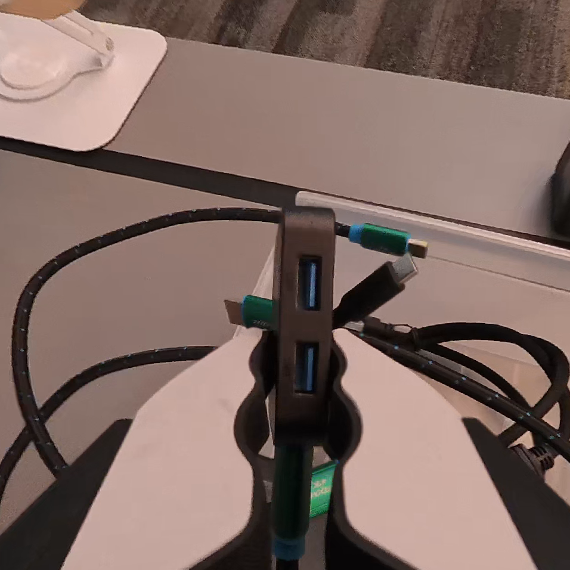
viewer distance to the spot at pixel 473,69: 158 cm.
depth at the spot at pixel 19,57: 52 cm.
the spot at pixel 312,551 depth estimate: 27 cm.
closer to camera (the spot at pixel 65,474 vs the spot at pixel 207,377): The spot at pixel 65,474.
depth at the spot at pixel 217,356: 11 cm.
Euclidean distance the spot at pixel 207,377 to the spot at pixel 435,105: 42 cm.
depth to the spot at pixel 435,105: 46 cm.
